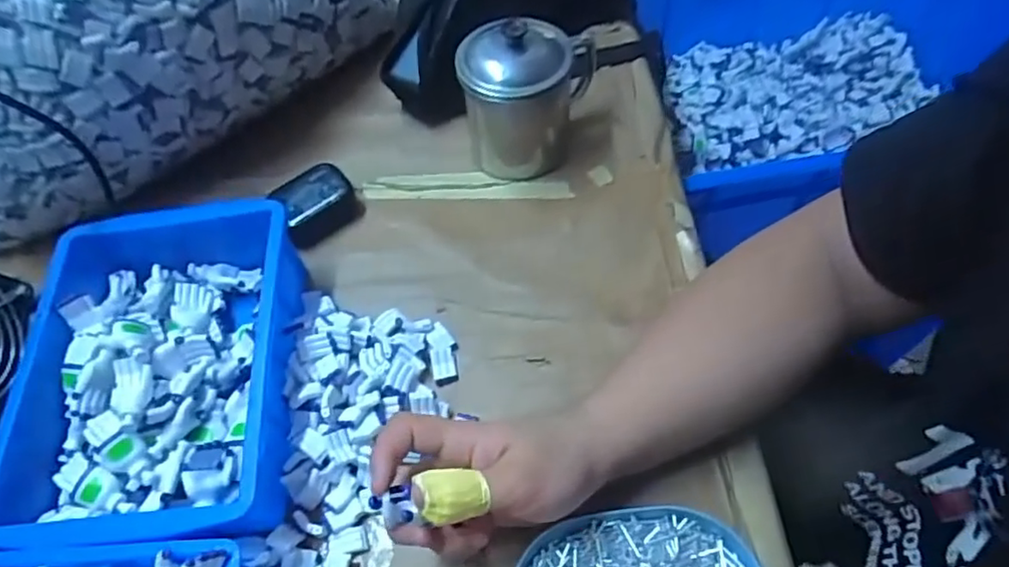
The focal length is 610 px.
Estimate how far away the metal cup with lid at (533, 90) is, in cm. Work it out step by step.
Edge pixels: (524, 18), (524, 181)
Real size ≈ 13.6 cm
Apparent size = 181 − 18 = 163 px
Depth = focal length × real size ÷ apparent size = 610 × 13.6 ÷ 163 = 50.9 cm
